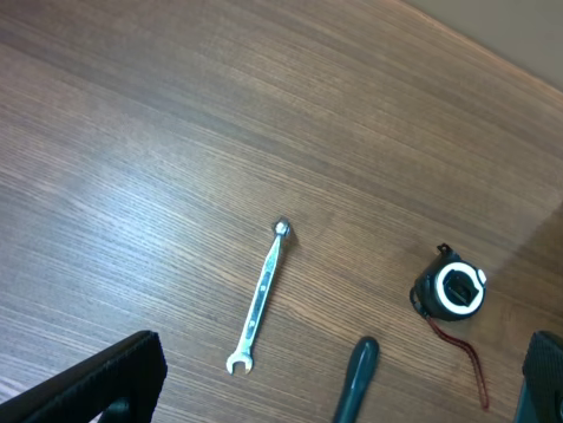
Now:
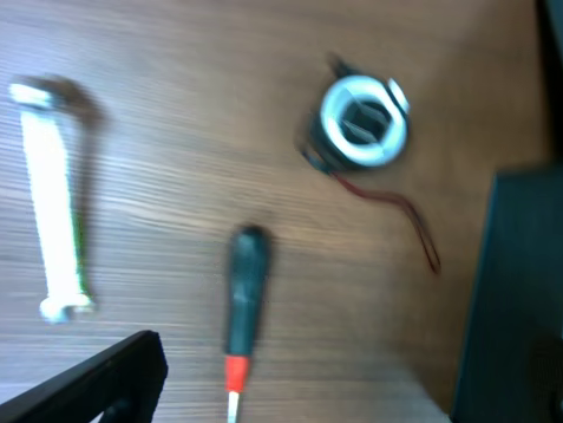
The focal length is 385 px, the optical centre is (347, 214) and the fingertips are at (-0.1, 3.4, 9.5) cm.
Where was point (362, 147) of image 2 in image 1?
[457, 306]
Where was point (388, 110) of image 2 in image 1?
[476, 287]
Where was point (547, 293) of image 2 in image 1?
out of view
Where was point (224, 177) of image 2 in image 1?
[358, 302]
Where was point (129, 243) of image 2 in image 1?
[287, 330]
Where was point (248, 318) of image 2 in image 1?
[354, 406]
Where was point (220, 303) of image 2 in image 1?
[332, 390]
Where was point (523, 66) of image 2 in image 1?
[558, 277]
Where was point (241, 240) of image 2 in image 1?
[366, 346]
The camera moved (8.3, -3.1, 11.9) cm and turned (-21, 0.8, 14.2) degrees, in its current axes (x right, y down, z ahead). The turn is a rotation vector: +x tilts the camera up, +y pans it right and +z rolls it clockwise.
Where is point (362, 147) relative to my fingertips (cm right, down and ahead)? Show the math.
Match in image 1: (457, 306)
Lens distortion: small
With the camera's turn undone = (457, 306) rotated by (21, -0.8, -14.2) degrees = (452, 135)
Disparity in x = 452 - 362 = 90 px
Pixels from centre = 452 - 347 = 105 px
Depth = (focal length · move right - pixels from centre · move ahead) / disparity = (385 · 8.3 - 105 · 11.9) / 90 = (3195.5 - 1249.5) / 90 = 1946 / 90 = 21.6 cm
Right of the camera = (x - centre x) · depth / focal length = (362 - 347) · 21.6 / 385 = 0.8 cm
Down from the camera = (y - centre y) · depth / focal length = (147 - 214) · 21.6 / 385 = -3.8 cm
Offset = (right, down, depth) - fingertips = (0.8, -3.8, 21.6) - (-0.1, 3.4, 9.5) = (0.9, -7.2, 12.1) cm
Is that point where the fingertips would close? no
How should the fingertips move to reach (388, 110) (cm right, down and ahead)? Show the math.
Match in image 1: (476, 287)
Lens distortion: small
With the camera's turn undone = (476, 287) rotated by (21, -0.8, -14.2) degrees = (468, 112)
Disparity in x = 468 - 388 = 80 px
Pixels from centre = 468 - 347 = 121 px
Depth = (focal length · move right - pixels from centre · move ahead) / disparity = (385 · 8.3 - 121 · 11.9) / 80 = (3195.5 - 1439.9) / 80 = 1755.6 / 80 = 21.9 cm
Right of the camera = (x - centre x) · depth / focal length = (388 - 347) · 21.9 / 385 = 2.3 cm
Down from the camera = (y - centre y) · depth / focal length = (110 - 214) · 21.9 / 385 = -5.9 cm
Offset = (right, down, depth) - fingertips = (2.3, -5.9, 21.9) - (-0.1, 3.4, 9.5) = (2.4, -9.3, 12.4) cm
Is that point where the fingertips would close? no
